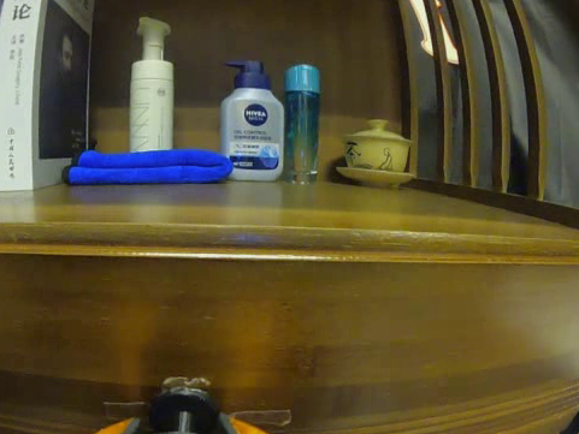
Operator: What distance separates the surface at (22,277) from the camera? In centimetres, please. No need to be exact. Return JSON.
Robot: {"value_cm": 12}
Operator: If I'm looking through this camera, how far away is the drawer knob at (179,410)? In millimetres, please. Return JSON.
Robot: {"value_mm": 122}
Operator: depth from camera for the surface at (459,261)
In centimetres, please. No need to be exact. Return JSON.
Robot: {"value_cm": 15}
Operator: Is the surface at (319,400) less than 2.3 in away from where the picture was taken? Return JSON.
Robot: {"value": false}
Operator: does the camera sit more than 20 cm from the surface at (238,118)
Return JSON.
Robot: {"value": true}
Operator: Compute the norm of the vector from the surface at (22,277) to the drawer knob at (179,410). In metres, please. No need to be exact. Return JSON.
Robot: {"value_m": 0.08}
